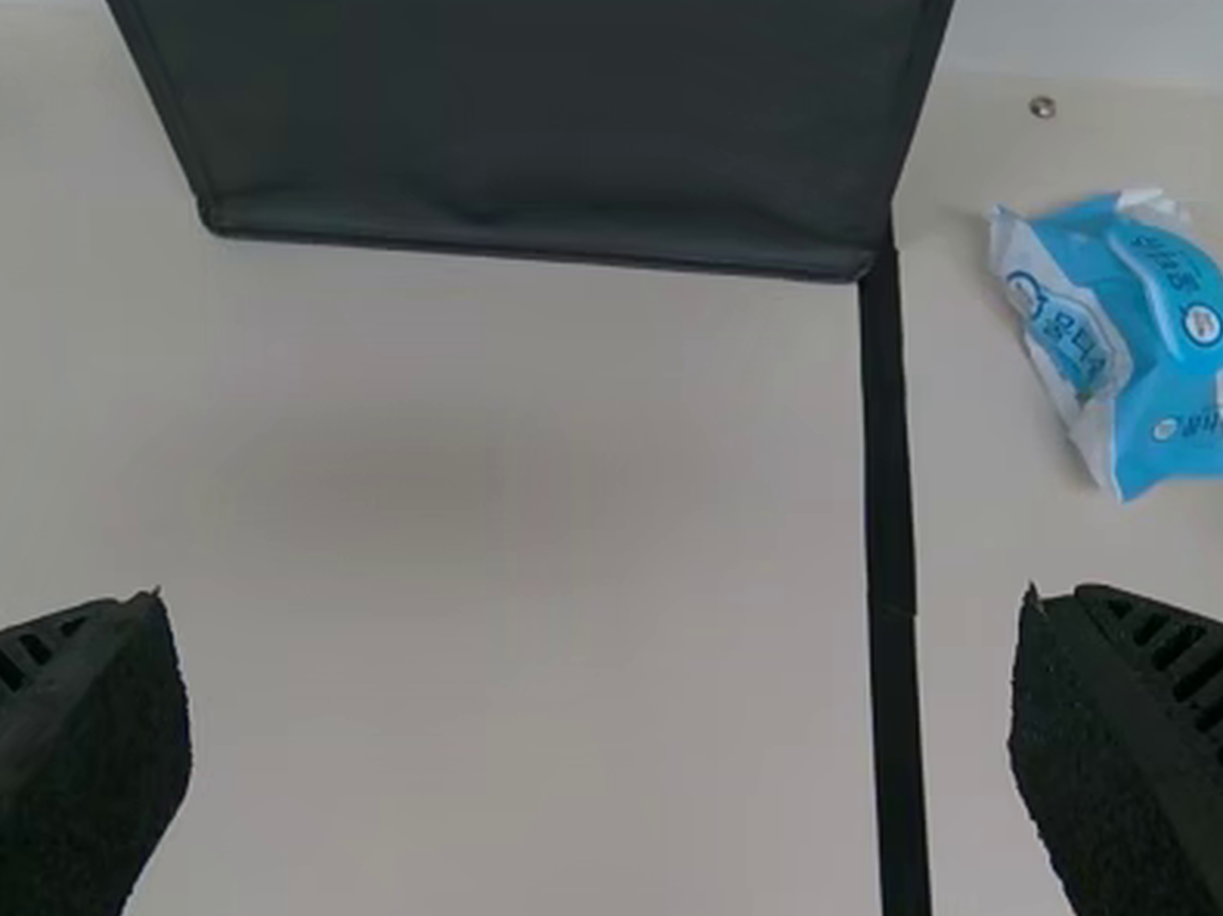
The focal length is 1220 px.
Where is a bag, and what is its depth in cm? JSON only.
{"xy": [633, 35], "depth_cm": 42.8}
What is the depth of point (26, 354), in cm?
49.4
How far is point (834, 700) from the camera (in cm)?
45.6
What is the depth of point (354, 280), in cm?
51.9
